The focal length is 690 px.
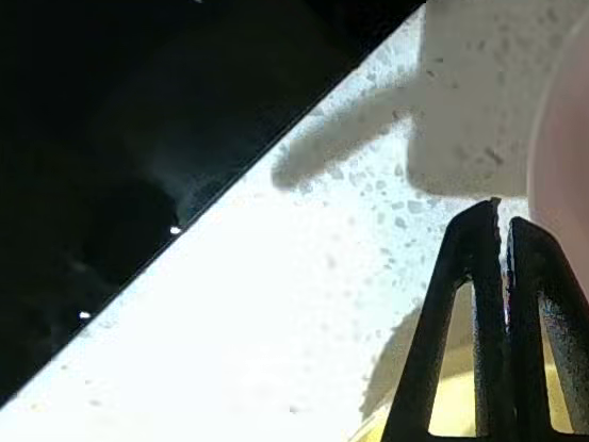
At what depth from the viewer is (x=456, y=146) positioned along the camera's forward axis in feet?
0.640

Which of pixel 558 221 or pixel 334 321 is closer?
pixel 558 221

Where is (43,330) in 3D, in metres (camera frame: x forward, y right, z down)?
(0.228, -0.075, 0.034)

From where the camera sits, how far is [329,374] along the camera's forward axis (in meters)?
0.219

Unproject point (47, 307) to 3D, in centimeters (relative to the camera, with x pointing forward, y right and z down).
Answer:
(22.6, -7.3, 2.7)

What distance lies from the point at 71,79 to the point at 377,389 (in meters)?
0.127

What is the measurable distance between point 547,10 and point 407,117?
4.8 centimetres

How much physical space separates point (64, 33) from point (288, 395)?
12.3 cm

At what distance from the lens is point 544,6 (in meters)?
0.182

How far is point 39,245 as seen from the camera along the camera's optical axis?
0.726 ft

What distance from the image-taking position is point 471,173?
19.6 centimetres

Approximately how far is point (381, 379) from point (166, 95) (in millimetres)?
106

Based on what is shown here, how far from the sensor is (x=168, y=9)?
0.655 ft

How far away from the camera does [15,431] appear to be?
24.3 centimetres

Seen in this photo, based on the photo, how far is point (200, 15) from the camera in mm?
199

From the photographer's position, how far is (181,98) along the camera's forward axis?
0.205m

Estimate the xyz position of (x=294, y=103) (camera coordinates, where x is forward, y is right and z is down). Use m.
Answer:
(0.200, 0.001, -0.033)

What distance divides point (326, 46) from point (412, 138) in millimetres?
35

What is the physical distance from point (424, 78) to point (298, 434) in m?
0.119
